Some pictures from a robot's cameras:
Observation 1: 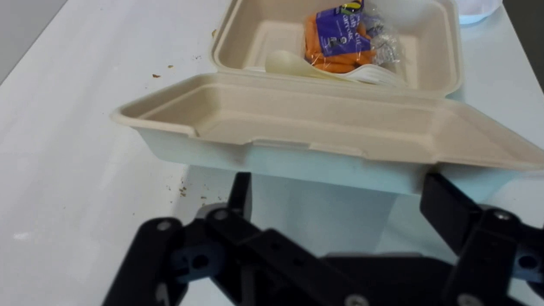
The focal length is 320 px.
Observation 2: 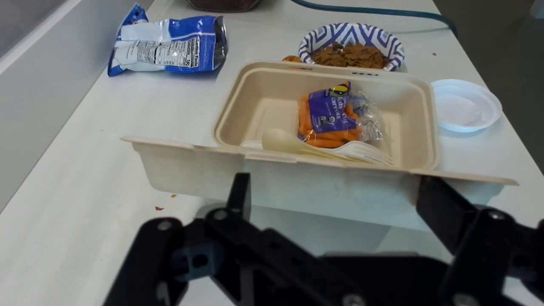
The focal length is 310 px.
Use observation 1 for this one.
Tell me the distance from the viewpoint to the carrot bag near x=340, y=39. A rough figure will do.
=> approximately 333 millimeters
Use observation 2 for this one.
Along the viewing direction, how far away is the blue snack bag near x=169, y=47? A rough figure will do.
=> approximately 472 millimeters
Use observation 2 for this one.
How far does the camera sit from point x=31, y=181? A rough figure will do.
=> approximately 359 millimeters
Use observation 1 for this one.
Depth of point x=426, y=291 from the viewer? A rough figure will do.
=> approximately 83 millimeters
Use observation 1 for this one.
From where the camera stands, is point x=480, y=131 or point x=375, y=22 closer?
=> point x=480, y=131
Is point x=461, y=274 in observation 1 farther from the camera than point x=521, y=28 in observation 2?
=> nope
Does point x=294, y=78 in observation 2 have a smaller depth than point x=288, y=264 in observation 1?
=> nope
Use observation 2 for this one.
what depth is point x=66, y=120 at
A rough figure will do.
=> approximately 424 millimeters
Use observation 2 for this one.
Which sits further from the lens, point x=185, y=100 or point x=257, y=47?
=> point x=257, y=47
